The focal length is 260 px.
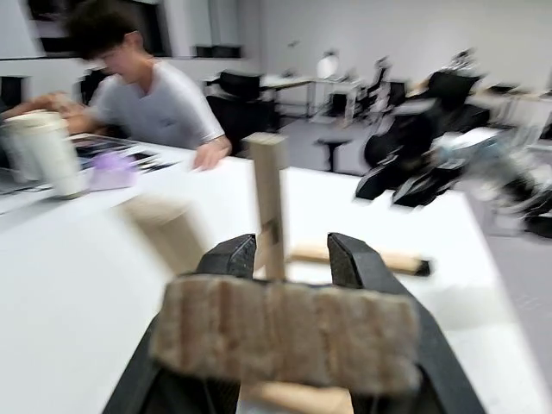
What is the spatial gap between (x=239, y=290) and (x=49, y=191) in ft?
2.640

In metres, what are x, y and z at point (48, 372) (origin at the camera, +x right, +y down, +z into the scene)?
(-0.262, 0.167, 0.289)

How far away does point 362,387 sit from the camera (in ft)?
0.171

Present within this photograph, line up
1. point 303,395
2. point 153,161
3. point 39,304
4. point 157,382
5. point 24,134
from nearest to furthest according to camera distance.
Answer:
point 157,382 < point 303,395 < point 39,304 < point 24,134 < point 153,161

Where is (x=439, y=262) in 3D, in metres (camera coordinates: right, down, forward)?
(0.261, 0.066, 0.437)

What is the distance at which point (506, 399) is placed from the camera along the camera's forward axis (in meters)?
0.269

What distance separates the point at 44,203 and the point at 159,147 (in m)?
0.394

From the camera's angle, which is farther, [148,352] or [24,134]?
[24,134]

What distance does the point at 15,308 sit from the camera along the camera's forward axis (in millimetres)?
358

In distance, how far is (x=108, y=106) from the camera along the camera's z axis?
984 mm

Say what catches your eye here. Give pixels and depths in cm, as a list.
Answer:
- held leg [285,331]: 5.4 cm

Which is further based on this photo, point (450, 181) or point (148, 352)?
point (450, 181)

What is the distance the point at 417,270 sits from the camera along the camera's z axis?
1.337ft

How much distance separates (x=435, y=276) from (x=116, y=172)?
0.718 meters

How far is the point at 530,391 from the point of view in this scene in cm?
27.8

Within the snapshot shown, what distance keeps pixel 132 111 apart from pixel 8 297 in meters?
0.794

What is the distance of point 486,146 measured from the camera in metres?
0.284

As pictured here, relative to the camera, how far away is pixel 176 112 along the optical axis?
0.934 meters
